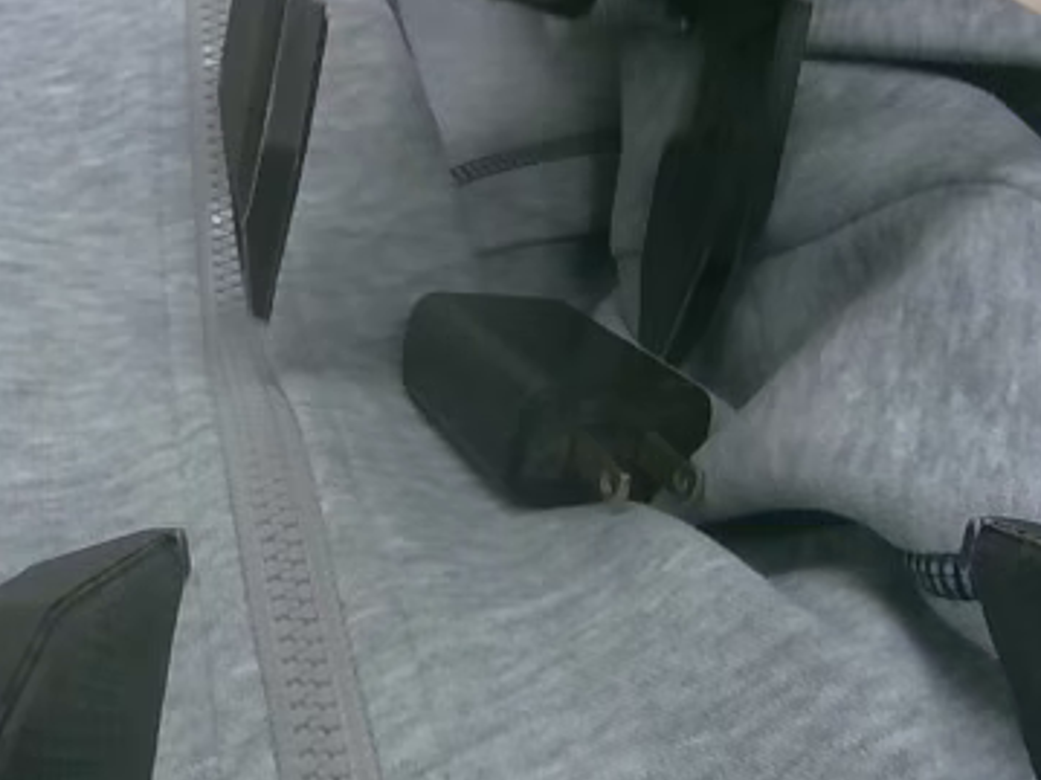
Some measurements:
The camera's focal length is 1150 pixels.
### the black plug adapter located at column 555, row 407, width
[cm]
I'd put it at 5.0 cm.

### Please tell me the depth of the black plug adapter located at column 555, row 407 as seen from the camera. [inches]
6.7 in.

